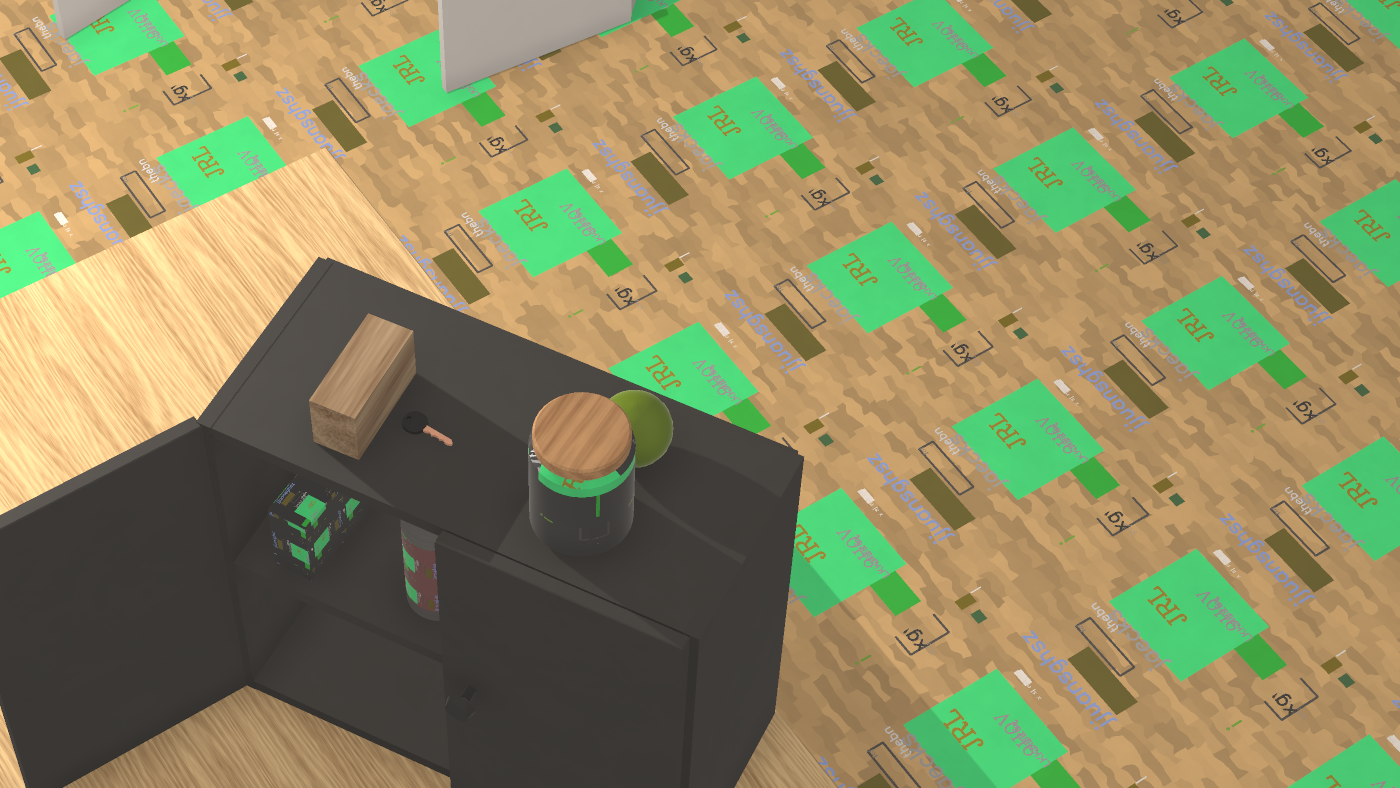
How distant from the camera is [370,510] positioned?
267.0 centimetres

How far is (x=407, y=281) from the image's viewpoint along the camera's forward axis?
3126 mm

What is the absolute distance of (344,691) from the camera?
9.172 feet

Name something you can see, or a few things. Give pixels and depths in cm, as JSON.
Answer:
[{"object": "block", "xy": [363, 386], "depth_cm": 241.9}]

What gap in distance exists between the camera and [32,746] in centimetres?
265.1

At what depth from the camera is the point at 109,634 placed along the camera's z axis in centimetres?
259.9

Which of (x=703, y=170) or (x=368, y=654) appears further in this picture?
(x=703, y=170)

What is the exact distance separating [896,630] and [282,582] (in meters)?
1.215

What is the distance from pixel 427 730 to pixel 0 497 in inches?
20.95

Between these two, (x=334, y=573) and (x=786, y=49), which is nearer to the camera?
(x=334, y=573)

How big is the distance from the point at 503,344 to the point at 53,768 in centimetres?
61.8

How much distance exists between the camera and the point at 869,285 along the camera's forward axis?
13.077 feet

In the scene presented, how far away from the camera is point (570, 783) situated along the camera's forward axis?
2617 mm

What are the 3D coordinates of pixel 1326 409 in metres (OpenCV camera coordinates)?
(0.855, 0.021, 3.885)

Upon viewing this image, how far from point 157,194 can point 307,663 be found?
1394 mm

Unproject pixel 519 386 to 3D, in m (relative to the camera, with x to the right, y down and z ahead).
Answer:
(-0.159, -0.007, 2.500)

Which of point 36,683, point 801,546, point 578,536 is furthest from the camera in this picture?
point 801,546

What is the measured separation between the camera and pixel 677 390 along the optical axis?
152.09 inches
